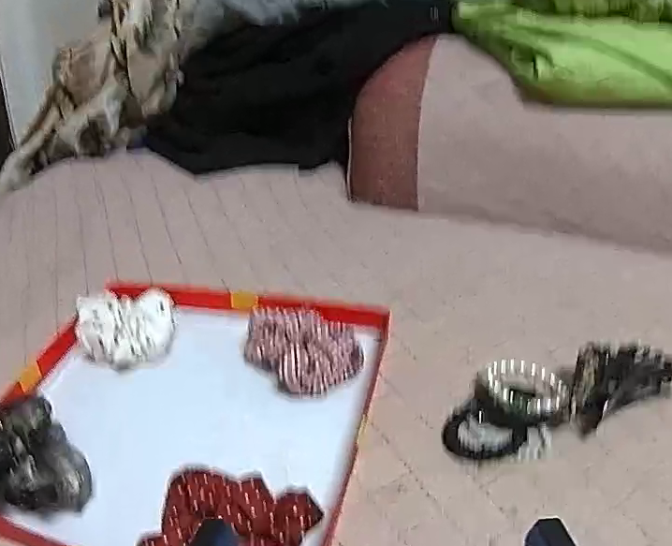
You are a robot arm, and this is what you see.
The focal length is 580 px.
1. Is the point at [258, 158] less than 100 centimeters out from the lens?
Yep.
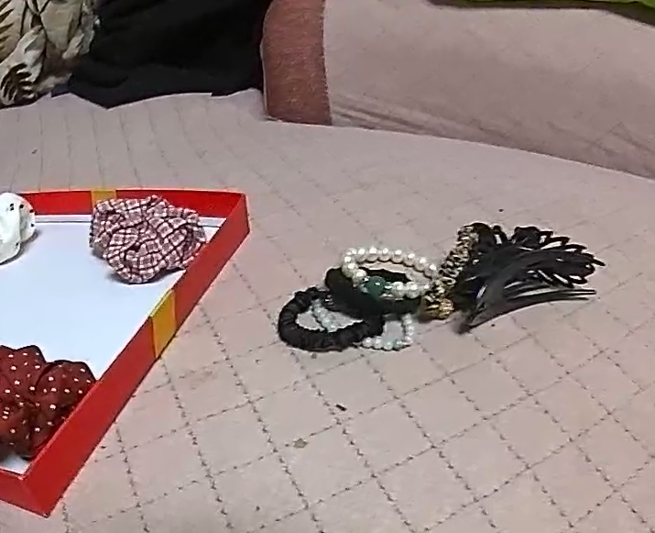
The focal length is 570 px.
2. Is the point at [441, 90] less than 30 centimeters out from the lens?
Nope.
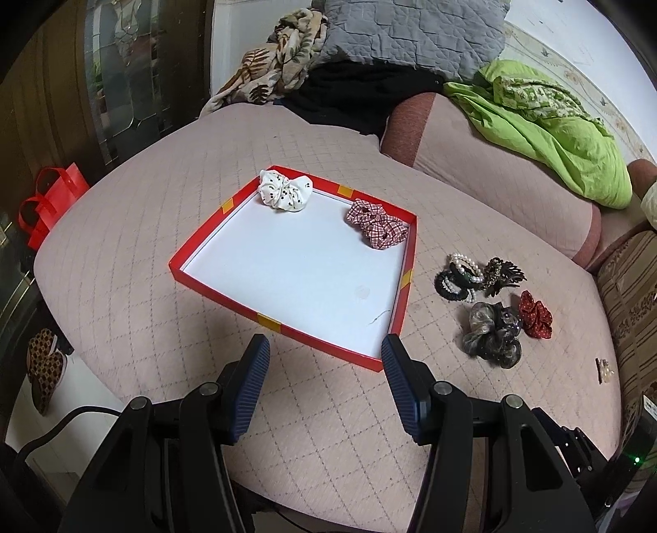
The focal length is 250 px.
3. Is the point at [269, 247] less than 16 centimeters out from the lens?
Nope.
